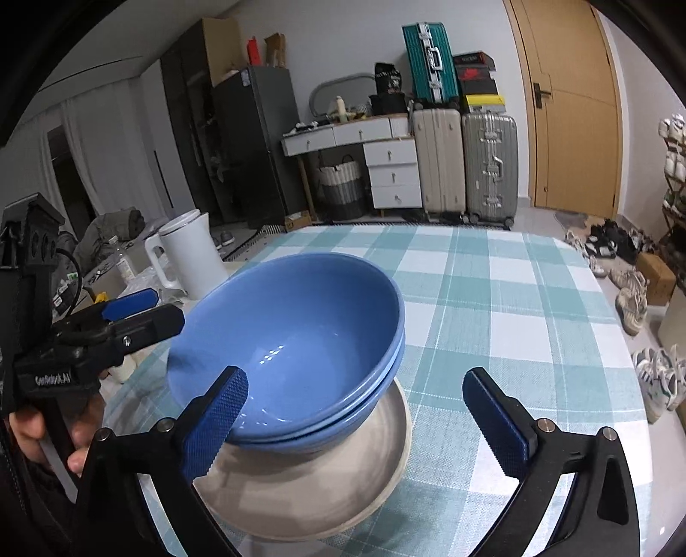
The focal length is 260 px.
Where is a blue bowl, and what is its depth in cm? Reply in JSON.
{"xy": [313, 327], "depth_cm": 25.6}
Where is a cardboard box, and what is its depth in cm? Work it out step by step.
Location: (301, 219)
Edge pixels: (284, 224), (310, 216)
Apparent size = √((310 - 284)² + (224 - 216)²) = 27 px
True size ≈ 22.9 cm
Depth = focal length · true size / apparent size = 260 · 22.9 / 27 = 220.5 cm
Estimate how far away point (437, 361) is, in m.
0.288
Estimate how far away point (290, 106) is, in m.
2.005
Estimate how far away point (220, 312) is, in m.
0.227
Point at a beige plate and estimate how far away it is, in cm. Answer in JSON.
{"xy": [284, 498], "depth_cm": 17.1}
